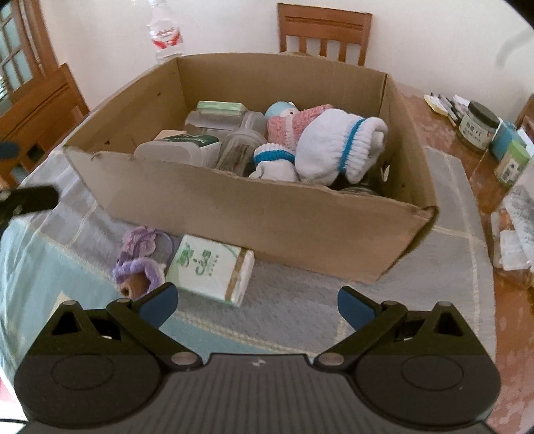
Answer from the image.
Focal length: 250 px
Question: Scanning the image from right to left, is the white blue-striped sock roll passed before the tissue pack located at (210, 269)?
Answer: yes

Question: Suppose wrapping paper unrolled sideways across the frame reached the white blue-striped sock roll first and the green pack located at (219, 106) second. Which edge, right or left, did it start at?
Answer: right

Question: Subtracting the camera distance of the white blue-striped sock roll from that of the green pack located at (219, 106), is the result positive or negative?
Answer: positive

